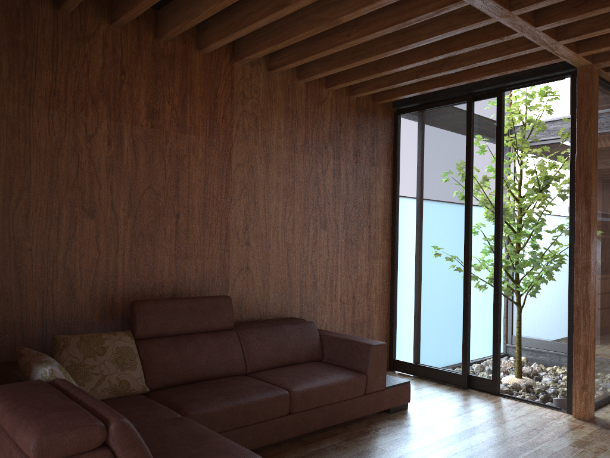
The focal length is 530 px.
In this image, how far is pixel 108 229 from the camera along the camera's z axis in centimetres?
297

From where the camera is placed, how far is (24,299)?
2.68m

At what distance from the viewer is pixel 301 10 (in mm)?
3047

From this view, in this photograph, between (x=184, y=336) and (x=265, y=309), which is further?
(x=265, y=309)

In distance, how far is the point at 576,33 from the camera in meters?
2.99

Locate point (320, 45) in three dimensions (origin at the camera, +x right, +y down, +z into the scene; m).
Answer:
(0.04, -1.17, 3.33)

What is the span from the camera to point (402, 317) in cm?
453

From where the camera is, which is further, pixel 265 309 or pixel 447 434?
pixel 265 309

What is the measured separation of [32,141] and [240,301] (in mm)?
1588

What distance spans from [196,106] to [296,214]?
3.50 feet

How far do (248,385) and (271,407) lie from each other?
0.65 feet

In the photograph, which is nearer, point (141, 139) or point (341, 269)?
point (141, 139)

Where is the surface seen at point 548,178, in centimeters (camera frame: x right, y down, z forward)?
(203, -47, 455)

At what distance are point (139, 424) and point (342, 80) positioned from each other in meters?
2.77

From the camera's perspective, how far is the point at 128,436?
161 centimetres

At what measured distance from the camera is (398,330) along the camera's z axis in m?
4.57

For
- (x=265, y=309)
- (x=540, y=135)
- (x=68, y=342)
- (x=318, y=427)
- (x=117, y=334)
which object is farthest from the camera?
(x=540, y=135)

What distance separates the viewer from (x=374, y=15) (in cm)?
300

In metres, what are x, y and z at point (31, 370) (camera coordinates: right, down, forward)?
(-1.12, 0.55, 2.10)

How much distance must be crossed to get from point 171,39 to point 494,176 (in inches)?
97.6

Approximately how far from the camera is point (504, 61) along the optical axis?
3.61 metres

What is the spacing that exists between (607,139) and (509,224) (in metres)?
1.21

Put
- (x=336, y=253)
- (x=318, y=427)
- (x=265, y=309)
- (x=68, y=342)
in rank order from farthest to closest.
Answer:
(x=336, y=253), (x=265, y=309), (x=318, y=427), (x=68, y=342)
